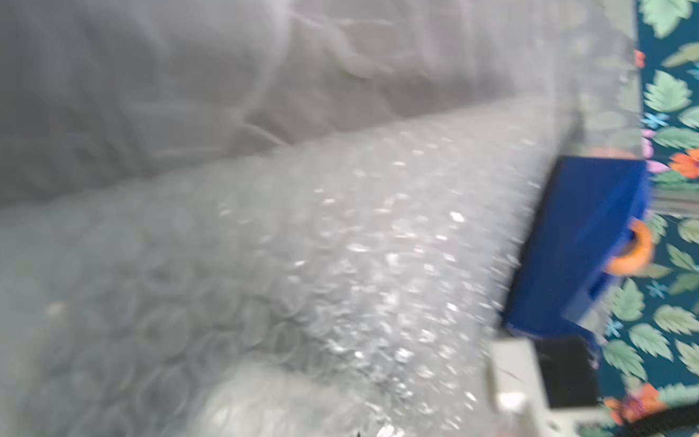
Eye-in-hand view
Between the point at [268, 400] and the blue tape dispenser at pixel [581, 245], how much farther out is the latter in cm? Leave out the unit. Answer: 11.6
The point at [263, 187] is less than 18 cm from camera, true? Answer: yes
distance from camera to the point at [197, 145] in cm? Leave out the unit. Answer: 11.4
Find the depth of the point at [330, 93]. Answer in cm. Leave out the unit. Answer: 14.2
